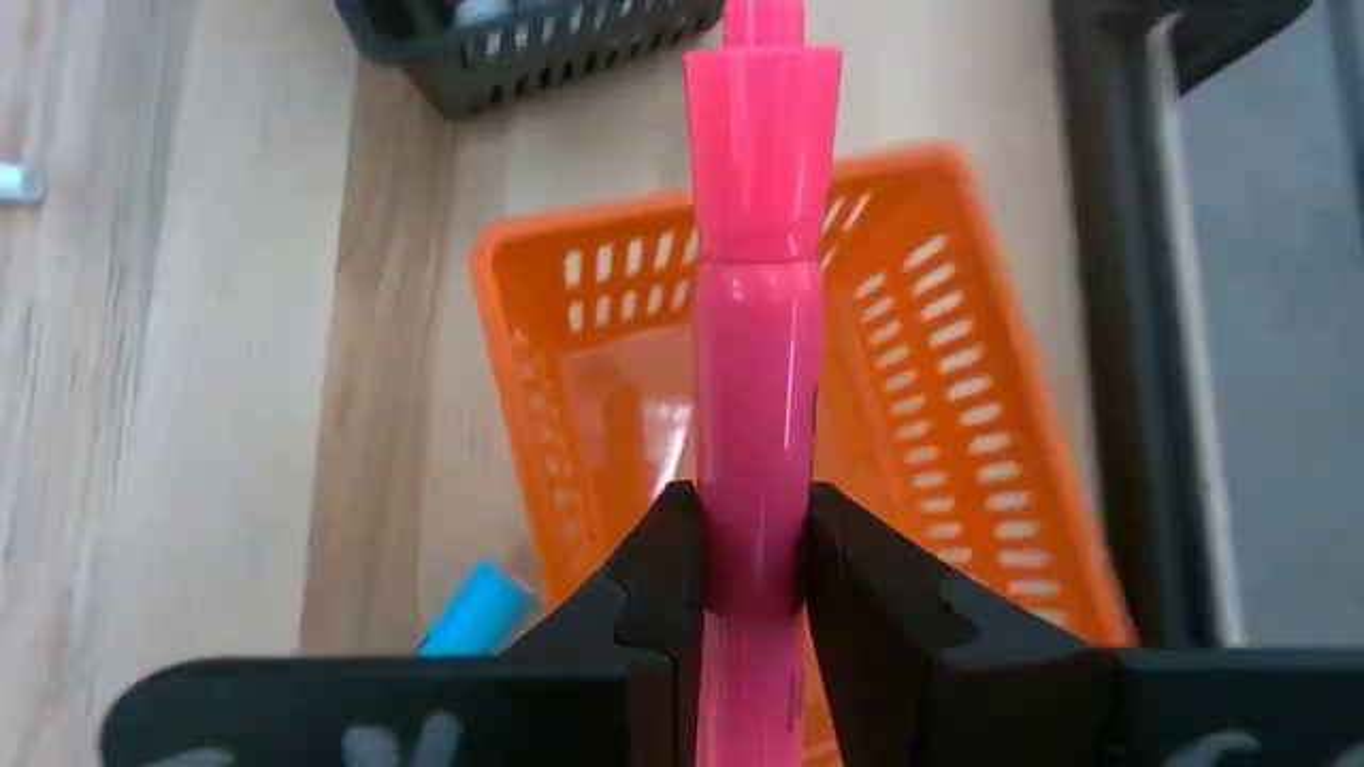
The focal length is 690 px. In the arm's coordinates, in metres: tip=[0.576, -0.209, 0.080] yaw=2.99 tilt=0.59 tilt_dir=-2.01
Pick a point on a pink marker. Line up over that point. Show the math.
Pink marker: pixel (759, 278)
Where the gripper would land: (751, 504)
Gap right in the image ≈ -0.008 m
Gap up in the image ≈ 0.026 m
Image right, in the arm's axes = (cos(yaw), sin(yaw)) = (cos(2.99), sin(2.99)) = (-0.989, 0.151)
Image up, in the arm's axes = (-sin(yaw), cos(yaw)) = (-0.151, -0.989)
Move = gap right × image right + gap up × image up = -0.008 × (-0.989, 0.151) + 0.026 × (-0.151, -0.989) = (0.004, -0.027) m
New position = tip + move = (0.576, -0.209) + (0.004, -0.027) = (0.580, -0.236) m
Distance to move = √(0.004² + (-0.027)²) = 0.027 m
Lined up to begin with (within 0.02 m)? 0.027 ≥ 0.02, so no
